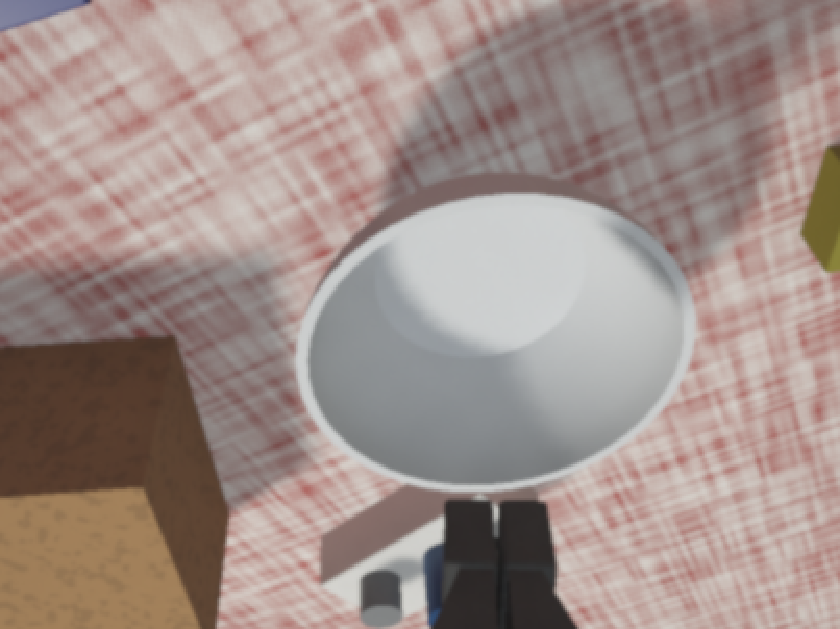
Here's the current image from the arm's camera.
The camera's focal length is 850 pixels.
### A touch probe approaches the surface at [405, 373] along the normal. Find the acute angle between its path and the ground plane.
About 34°.

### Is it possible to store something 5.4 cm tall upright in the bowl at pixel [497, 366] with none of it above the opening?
Nope.

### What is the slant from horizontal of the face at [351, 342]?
About 59°.

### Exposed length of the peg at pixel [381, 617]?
About 1.3 cm.

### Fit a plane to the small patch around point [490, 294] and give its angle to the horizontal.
About 0°.

